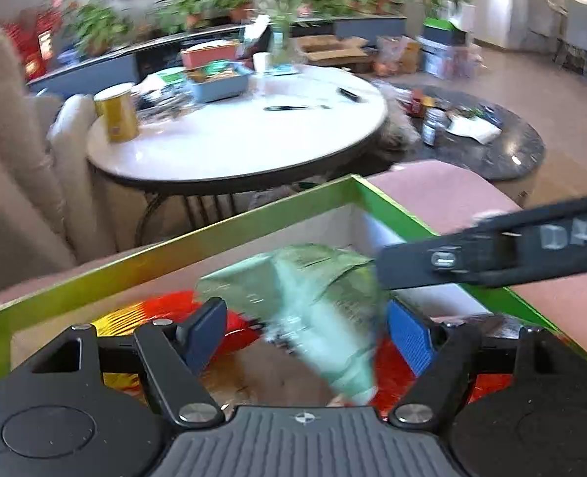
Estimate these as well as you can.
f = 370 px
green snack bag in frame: Yes.
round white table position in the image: column 231, row 146
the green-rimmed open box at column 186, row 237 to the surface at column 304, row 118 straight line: 60 centimetres.
